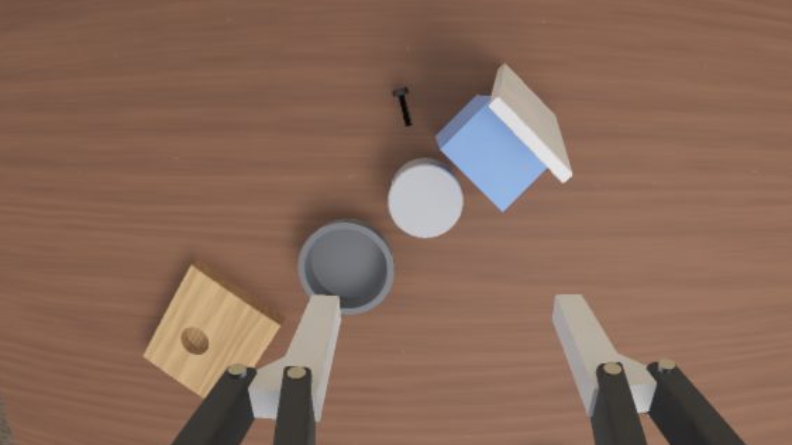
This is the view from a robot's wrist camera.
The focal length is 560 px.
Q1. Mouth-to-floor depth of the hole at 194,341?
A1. 11 mm

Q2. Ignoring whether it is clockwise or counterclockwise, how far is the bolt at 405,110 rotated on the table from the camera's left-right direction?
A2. 76 degrees

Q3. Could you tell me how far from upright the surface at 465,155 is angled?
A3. 90 degrees

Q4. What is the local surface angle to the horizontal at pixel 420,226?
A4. 0 degrees

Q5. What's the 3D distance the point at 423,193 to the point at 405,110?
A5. 52 mm

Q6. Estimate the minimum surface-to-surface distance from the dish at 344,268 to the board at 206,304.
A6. 31 mm

